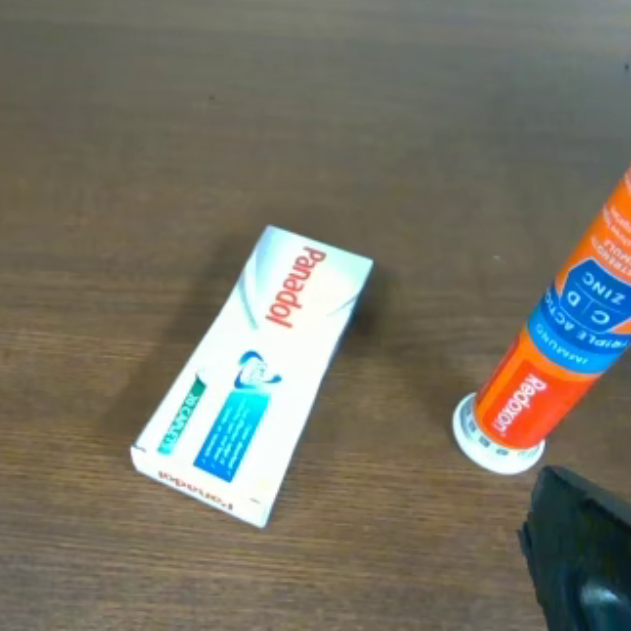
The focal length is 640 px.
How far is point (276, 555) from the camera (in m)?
0.219
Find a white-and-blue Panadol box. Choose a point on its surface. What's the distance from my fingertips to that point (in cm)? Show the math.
Where the fingertips would meet: at (220, 505), depth: about 9.5 cm
White-and-blue Panadol box: at (213, 446), depth: about 21.4 cm
Ahead = object depth - fingertip depth = 21.4 - 9.5 = 11.9 cm
Right of the fingertips: about -0.3 cm
Down from the fingertips: about 2.2 cm
Total distance = sqrt(ahead^2 + right^2 + down^2) = sqrt(11.9^2 + (-0.3)^2 + 2.2^2) = 12.1 cm
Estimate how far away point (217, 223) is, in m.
0.329
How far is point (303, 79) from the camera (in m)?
0.424
